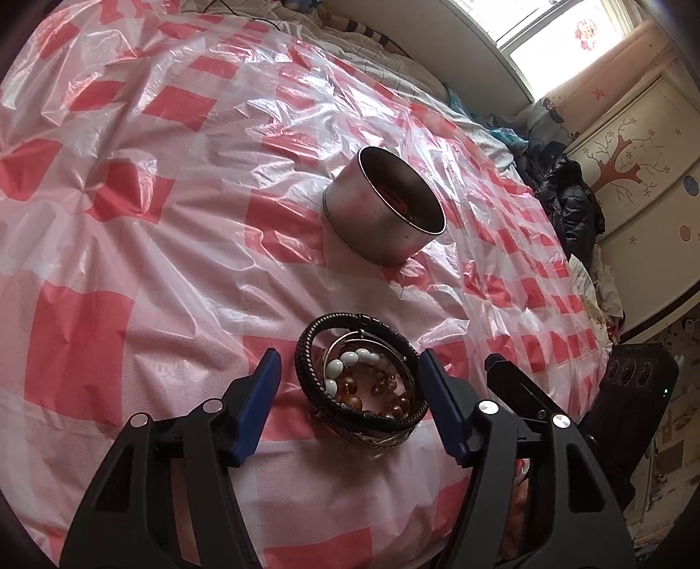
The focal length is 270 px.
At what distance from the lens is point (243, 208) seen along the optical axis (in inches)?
6.44

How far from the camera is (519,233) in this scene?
565 mm

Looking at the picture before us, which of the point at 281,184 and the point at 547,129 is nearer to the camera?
the point at 281,184

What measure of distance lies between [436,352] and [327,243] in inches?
4.56

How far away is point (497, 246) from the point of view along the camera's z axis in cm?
40.4

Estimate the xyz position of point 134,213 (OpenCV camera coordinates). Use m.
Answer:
(-0.126, -0.043, 0.119)

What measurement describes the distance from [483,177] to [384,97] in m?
0.367

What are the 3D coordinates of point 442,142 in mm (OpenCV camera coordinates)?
(229, -343, 557)

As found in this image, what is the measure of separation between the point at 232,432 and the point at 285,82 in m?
0.390

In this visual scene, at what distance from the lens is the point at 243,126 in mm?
195

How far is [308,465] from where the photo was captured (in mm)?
100

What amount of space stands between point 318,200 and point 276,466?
187mm

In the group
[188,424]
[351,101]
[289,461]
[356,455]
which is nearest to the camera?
[188,424]

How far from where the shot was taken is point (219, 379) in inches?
3.79

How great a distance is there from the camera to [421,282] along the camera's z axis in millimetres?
235

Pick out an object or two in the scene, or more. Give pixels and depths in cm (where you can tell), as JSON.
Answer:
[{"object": "red-and-white checked plastic sheet", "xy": [131, 245], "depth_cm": 10.3}, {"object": "round metal tin", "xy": [376, 219], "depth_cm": 18.6}, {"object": "tree", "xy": [625, 175]}]

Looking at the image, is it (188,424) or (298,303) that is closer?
(188,424)

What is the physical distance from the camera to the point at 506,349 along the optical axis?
241mm
